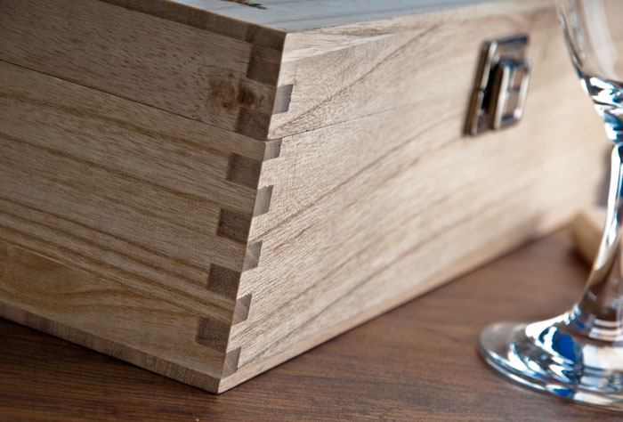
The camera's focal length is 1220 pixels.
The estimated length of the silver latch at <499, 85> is 3.6 cm.
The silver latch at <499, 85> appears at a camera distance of 43.5 cm.
